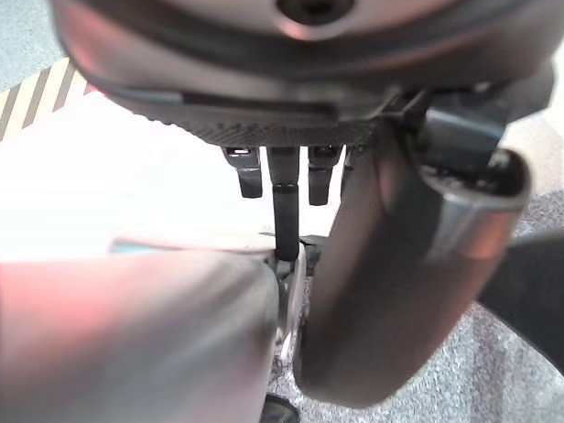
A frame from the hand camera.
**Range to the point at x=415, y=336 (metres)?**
Its depth is about 0.074 meters.

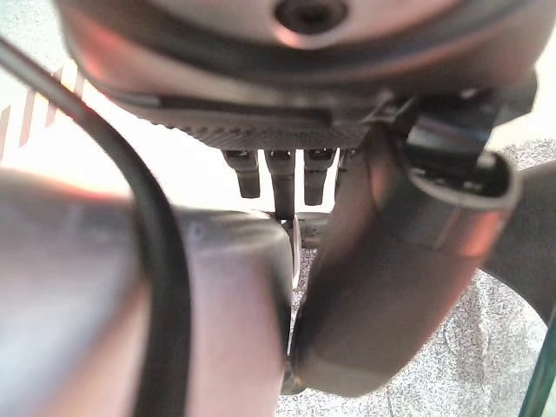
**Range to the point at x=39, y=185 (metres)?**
Its depth is about 0.051 meters.

